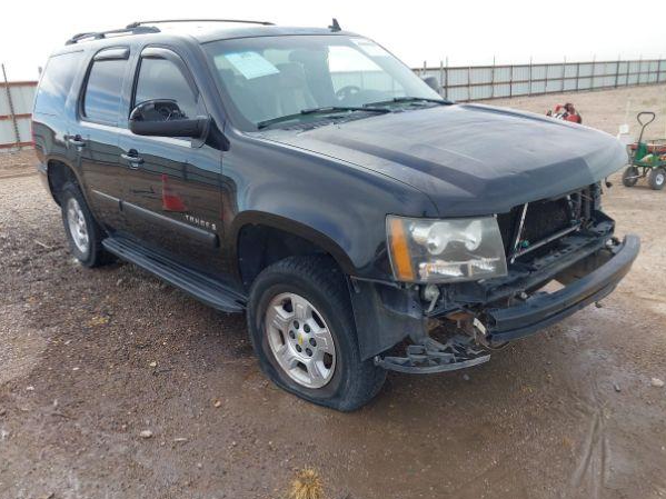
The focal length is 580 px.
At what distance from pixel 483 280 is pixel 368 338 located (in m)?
0.58

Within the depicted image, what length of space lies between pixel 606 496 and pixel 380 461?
989 mm

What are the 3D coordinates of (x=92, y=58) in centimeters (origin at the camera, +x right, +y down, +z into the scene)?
(-193, -153, 467)

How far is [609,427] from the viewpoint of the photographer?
116 inches

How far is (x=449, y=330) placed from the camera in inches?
108

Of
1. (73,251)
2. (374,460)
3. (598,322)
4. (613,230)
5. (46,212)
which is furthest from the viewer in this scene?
(46,212)

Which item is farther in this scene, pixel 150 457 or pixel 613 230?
pixel 613 230

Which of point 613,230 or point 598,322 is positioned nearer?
point 613,230

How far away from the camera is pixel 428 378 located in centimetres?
348

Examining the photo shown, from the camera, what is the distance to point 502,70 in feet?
110

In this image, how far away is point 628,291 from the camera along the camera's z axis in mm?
4605

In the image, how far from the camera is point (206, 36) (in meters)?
3.69

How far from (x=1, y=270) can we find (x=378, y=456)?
14.1 ft

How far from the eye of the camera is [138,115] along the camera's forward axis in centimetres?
325

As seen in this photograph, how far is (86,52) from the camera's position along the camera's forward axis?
4.81 metres

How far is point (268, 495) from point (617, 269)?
6.84 feet

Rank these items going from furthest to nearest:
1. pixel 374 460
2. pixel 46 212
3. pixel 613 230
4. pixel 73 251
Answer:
pixel 46 212 → pixel 73 251 → pixel 613 230 → pixel 374 460

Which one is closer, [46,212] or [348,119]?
[348,119]

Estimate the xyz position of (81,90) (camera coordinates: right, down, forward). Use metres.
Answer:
(-2.05, -1.30, 4.74)

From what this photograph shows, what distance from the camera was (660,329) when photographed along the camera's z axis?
12.9ft

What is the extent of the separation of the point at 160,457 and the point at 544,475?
1827 millimetres

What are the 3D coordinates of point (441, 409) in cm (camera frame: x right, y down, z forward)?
(59, 87, 316)

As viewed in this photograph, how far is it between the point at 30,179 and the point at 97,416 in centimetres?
1054
